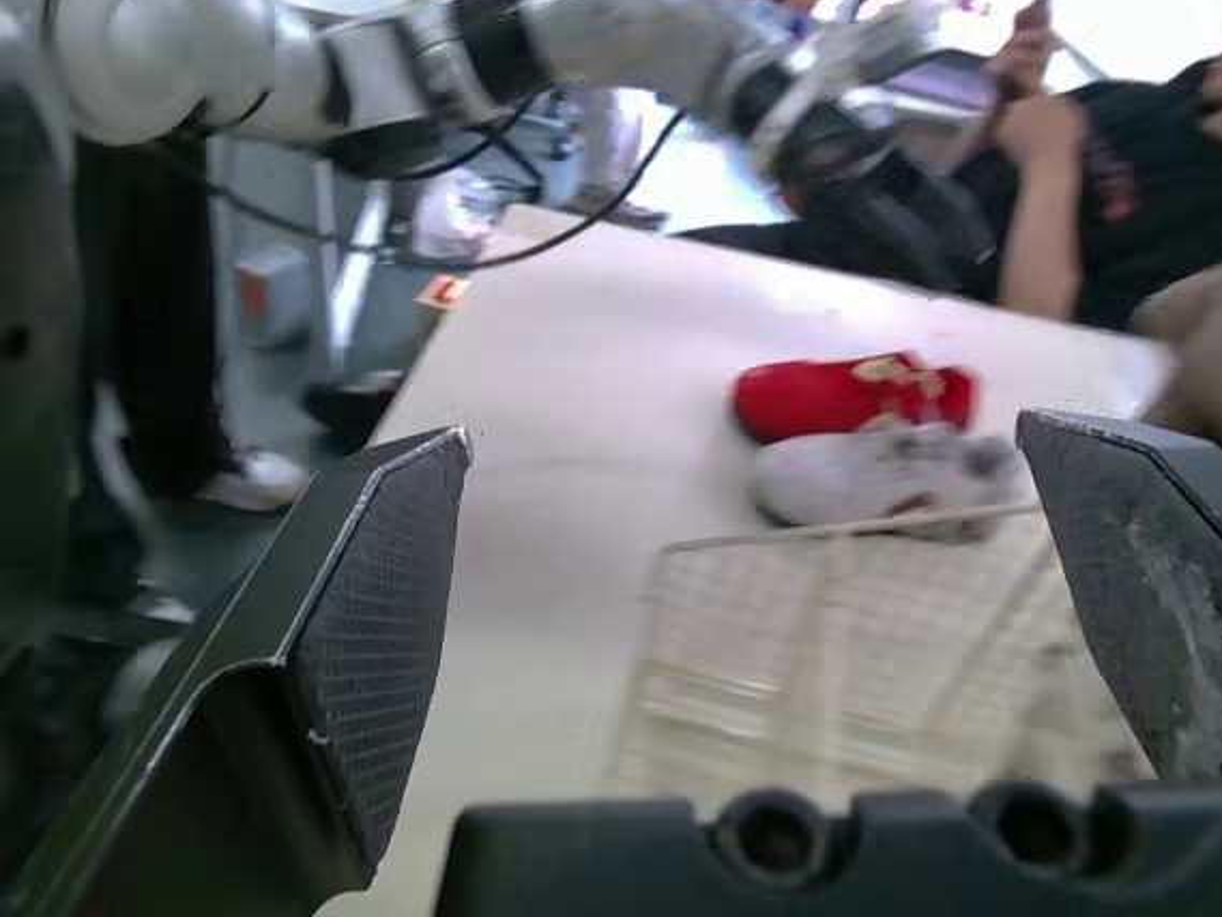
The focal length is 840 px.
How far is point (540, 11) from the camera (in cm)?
40.5
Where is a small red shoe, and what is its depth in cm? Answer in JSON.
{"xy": [784, 400], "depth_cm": 53.3}
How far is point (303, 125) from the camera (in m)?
0.399
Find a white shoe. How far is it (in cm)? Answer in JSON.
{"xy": [265, 482], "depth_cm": 116.3}
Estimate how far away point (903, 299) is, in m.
0.729
